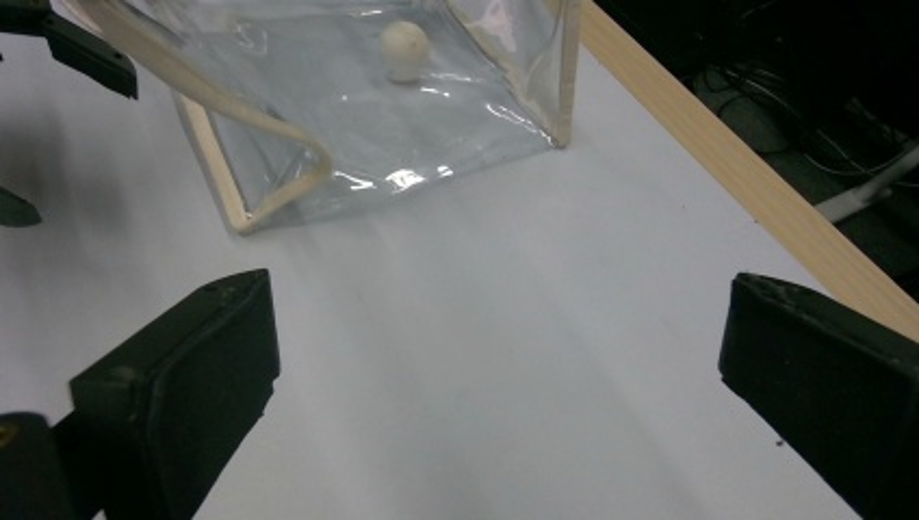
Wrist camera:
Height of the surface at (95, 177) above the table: 0 mm.
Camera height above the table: 245 mm.
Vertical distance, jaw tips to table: 149 mm.
